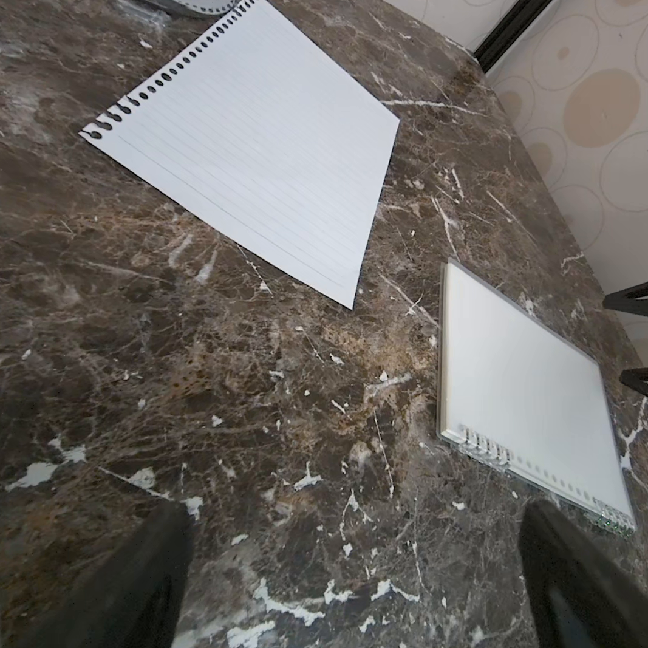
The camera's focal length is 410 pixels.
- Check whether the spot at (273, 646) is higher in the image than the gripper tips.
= no
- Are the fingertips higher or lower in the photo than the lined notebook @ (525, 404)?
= lower
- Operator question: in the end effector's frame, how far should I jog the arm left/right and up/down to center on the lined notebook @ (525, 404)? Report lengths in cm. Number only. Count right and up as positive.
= 14.1, -13.9
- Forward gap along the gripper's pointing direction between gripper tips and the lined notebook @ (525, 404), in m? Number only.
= 0.196
